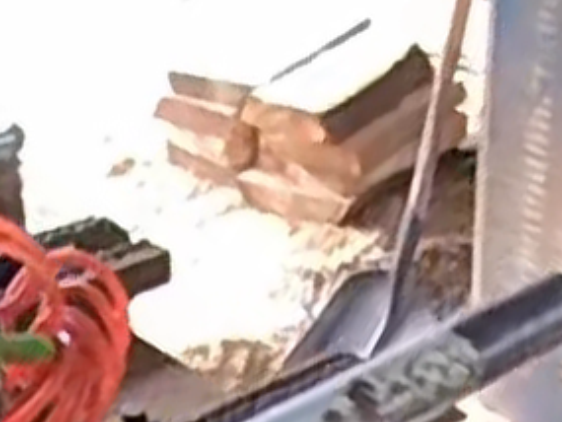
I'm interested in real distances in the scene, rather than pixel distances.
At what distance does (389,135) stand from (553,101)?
0.89 m

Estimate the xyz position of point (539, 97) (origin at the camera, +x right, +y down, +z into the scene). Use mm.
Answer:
(381, -167, 2132)

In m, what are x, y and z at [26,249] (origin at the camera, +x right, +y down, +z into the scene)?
(-0.181, 0.027, 1.031)

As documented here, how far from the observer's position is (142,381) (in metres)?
1.26

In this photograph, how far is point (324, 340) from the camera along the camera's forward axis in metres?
2.78

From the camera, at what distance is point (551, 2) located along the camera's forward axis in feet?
6.69

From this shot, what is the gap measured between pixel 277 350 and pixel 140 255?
130.5 centimetres

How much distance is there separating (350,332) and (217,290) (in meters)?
0.27

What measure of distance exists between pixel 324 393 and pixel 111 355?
1.141 ft

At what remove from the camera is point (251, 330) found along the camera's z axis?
2757 mm

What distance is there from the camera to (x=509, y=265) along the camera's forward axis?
2.30 m

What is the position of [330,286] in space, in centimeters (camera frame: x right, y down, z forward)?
(9.8, 15.0, 287.7)

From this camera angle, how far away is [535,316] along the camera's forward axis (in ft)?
2.95

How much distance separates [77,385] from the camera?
3.567ft

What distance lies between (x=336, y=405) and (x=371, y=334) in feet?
6.64

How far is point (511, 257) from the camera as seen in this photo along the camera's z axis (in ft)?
7.53

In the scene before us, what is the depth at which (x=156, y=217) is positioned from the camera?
2932 mm

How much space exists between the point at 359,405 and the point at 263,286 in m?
2.02
